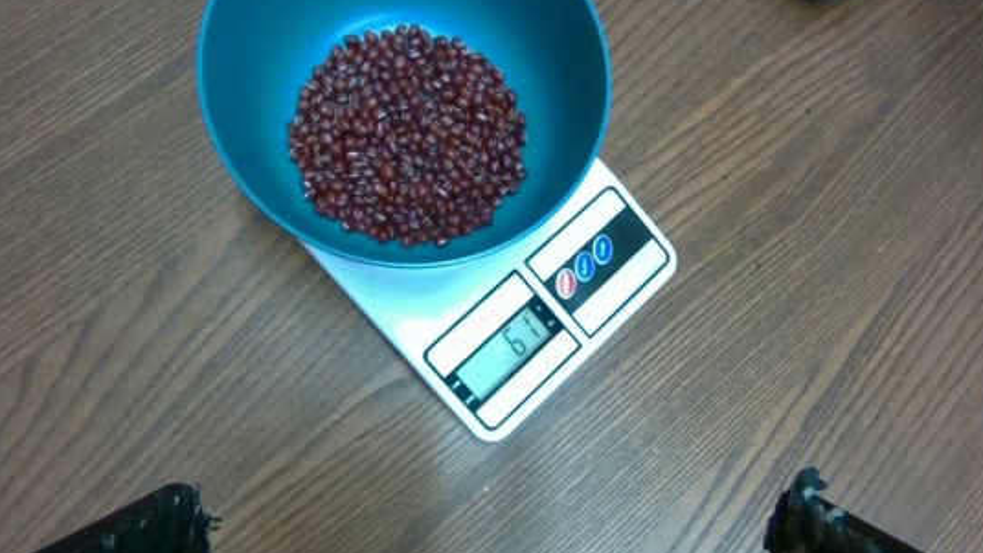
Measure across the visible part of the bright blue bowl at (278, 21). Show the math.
True span: about 15.9 cm
Edge pixels: (206, 121), (607, 121)
Apparent span = 607 - 206 = 401 px
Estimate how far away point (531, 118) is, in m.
0.305
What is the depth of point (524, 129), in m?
0.306
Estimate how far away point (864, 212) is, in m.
0.375
